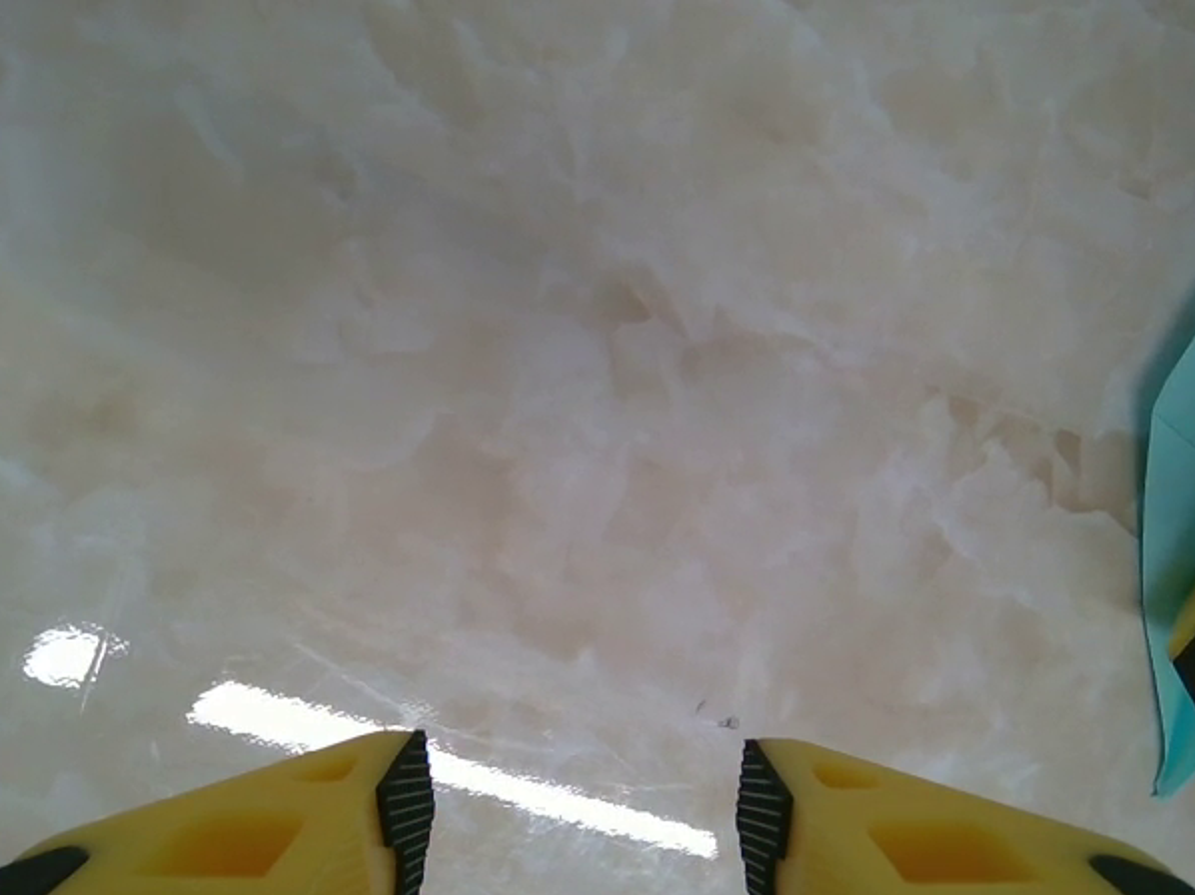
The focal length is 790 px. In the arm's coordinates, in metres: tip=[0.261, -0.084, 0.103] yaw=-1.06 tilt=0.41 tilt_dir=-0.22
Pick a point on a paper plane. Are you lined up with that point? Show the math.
Paper plane: pixel (1184, 580)
Going straight down, the gripper lands at: (474, 574)
Gap right in the image ≈ 0.211 m
Gap up in the image ≈ -0.015 m
Image right, in the arm's axes = (cos(yaw), sin(yaw)) = (cos(-1.06), sin(-1.06)) = (0.489, -0.872)
Image up, in the arm's axes = (-sin(yaw), cos(yaw)) = (0.872, 0.489)
Move = gap right × image right + gap up × image up = 0.211 × (0.489, -0.872) + (-0.015) × (0.872, 0.489) = (0.090, -0.191) m
Target = tip + move = (0.261, -0.084) + (0.090, -0.191) = (0.351, -0.275) m
Distance to move = √(0.090² + (-0.191)²) = 0.211 m
Lined up (within 0.02 m)? 0.211 ≥ 0.02, so no
